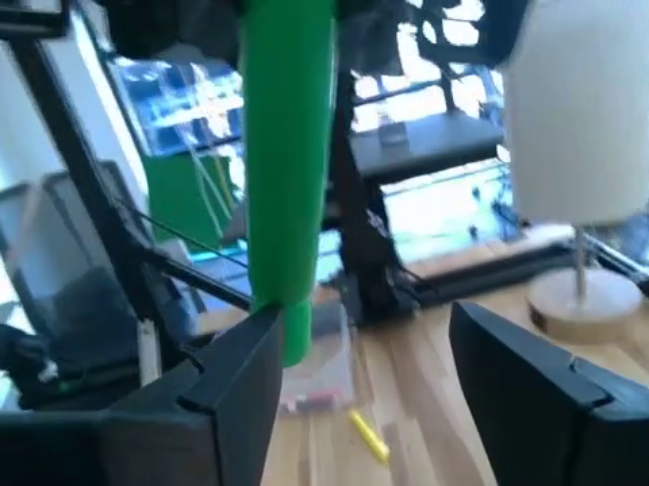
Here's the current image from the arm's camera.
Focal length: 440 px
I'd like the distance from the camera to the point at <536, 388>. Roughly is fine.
3 inches

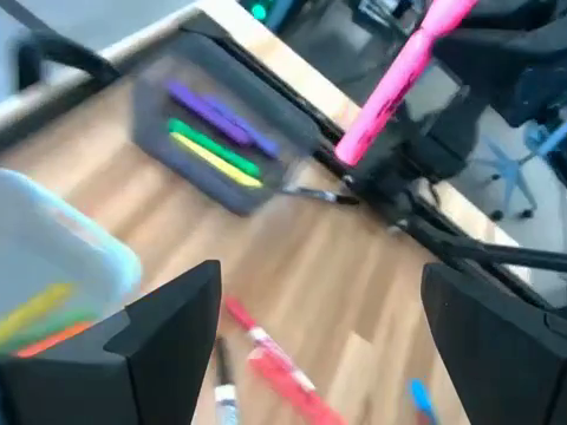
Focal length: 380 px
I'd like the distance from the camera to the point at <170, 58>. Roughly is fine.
18 inches

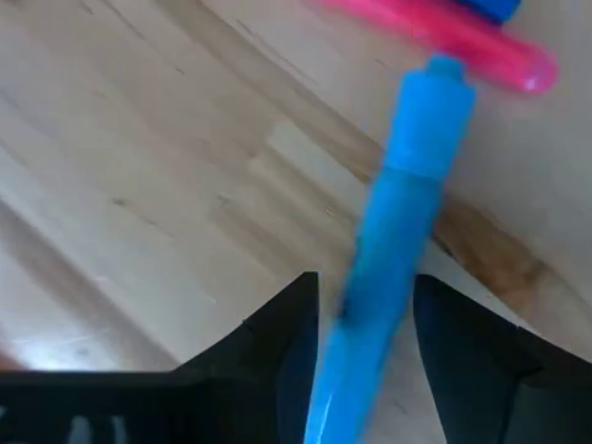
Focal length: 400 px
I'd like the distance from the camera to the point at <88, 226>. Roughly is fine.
6 inches

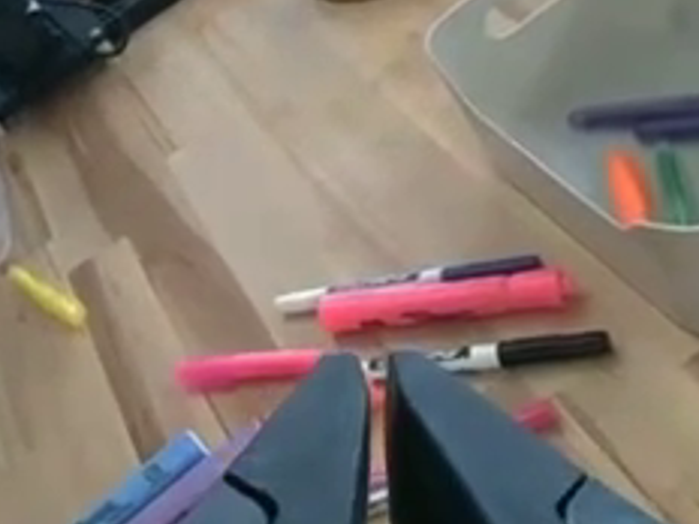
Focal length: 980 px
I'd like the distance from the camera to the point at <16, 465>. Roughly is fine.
20 inches

